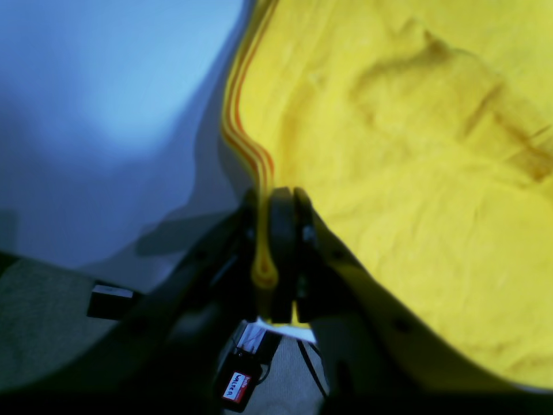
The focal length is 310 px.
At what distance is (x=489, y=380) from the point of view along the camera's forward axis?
51 mm

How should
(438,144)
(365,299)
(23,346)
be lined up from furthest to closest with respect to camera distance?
(23,346) > (438,144) > (365,299)

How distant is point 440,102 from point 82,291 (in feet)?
2.883

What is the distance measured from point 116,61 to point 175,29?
2.5 centimetres

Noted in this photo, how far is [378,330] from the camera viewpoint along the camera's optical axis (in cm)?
6.1

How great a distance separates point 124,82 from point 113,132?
0.019 metres

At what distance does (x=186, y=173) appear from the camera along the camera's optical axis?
0.406 feet

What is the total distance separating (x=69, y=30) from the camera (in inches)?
4.22

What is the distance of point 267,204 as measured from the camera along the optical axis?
0.337ft

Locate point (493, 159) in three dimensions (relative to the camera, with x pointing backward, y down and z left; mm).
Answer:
(-163, -25, -112)

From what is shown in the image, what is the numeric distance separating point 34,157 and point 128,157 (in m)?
0.030

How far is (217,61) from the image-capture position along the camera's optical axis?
0.406 ft

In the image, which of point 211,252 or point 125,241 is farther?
point 125,241

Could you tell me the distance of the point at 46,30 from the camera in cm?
10.5

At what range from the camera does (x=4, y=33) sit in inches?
4.01

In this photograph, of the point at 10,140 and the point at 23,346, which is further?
the point at 23,346

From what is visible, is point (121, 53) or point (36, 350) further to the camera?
point (36, 350)

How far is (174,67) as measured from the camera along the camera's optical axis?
119 mm

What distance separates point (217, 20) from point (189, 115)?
39 mm

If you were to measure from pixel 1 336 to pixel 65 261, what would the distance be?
890 mm

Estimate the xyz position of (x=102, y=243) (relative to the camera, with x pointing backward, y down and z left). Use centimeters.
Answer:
(-11.5, 1.3, 6.5)

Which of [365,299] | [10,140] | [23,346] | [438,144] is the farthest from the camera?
[23,346]

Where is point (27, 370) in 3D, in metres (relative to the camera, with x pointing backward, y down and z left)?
(-0.742, 0.398, 0.608)
